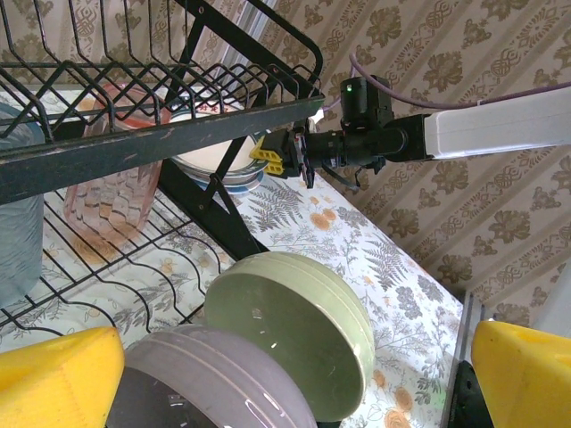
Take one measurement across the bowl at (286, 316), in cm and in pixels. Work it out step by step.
Actual size ≈ 13.1 cm
Edge pixels: (233, 265), (367, 382)
Size in the image = sqrt((367 - 233)^2 + (382 - 265)^2) = 178 px
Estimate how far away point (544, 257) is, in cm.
62.8
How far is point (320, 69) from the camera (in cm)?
28.9
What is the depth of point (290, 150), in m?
0.524
